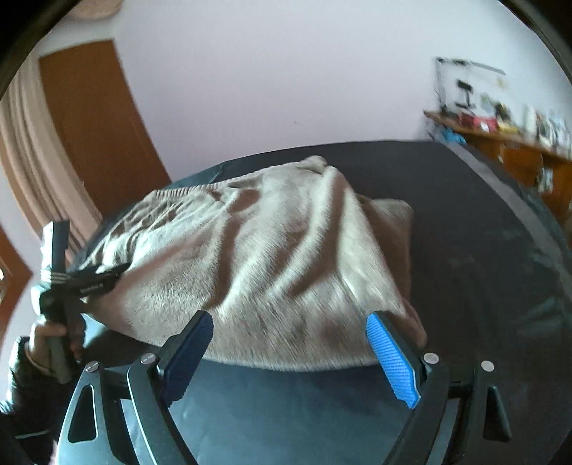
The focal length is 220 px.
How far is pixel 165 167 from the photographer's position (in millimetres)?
1659

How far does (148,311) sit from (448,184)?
1.360ft

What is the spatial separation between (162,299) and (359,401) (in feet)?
0.576

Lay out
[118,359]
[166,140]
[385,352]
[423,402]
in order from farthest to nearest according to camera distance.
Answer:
[166,140] > [118,359] > [385,352] > [423,402]

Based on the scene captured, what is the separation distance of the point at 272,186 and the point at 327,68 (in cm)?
135.8

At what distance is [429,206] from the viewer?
24.0 centimetres

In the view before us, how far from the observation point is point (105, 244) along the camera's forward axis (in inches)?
13.26

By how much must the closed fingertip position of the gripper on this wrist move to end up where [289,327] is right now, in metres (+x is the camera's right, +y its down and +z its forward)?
(-0.001, 0.009, 0.001)

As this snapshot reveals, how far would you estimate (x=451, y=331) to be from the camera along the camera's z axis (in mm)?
129

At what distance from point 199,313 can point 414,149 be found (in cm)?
46.7

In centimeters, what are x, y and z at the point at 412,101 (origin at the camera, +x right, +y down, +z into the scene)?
(84.9, -104.7, 110.0)

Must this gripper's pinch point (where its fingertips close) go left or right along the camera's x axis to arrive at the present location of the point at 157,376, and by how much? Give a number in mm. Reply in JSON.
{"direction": "left", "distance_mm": 50}

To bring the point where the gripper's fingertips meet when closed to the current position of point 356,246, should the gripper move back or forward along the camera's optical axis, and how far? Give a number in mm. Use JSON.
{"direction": "forward", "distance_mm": 32}

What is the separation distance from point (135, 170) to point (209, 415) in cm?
189.5

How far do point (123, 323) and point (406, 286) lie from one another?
0.885 feet

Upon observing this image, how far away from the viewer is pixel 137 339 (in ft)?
0.555

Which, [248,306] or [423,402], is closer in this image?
[423,402]

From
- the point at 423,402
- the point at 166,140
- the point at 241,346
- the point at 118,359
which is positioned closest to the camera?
the point at 423,402

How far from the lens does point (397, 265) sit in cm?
16.5

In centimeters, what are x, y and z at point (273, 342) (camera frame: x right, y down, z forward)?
(-1.0, 5.6, 12.9)

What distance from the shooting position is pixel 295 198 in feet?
0.783

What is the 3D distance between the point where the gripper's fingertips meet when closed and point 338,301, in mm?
31

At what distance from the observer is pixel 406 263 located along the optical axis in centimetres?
16.7

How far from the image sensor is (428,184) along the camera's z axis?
275 millimetres

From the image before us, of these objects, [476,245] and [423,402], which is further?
[476,245]

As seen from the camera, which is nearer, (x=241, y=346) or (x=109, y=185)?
(x=241, y=346)

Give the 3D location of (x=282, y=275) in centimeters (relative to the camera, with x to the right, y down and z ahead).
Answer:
(-0.4, 1.6, 15.6)
